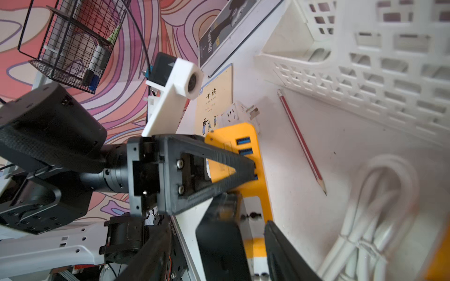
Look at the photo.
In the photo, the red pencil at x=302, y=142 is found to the right of the gripper.
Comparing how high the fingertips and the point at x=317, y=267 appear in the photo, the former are higher.
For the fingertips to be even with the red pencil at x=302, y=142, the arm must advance 0.152 meters.
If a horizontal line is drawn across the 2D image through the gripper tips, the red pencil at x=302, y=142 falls above it.
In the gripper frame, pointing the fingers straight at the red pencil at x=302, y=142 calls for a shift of 0.127 meters right and 0.021 meters down.
